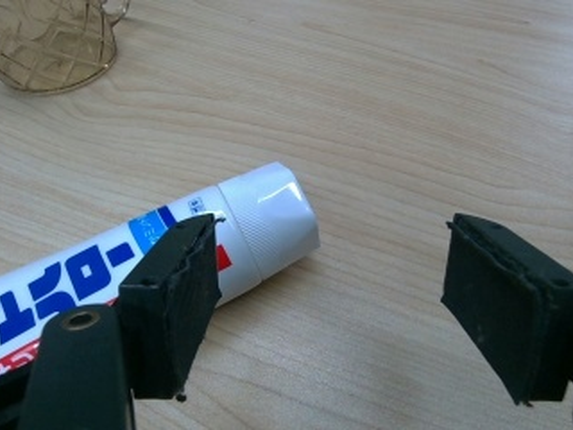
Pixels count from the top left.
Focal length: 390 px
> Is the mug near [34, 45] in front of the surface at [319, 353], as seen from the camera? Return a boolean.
False
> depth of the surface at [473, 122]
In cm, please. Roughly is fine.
20 centimeters
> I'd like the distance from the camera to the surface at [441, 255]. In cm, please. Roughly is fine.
16 centimeters
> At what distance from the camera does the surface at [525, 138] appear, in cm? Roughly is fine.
19 centimeters
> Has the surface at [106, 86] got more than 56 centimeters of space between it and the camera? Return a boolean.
False
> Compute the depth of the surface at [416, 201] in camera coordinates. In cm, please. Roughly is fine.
17 centimeters
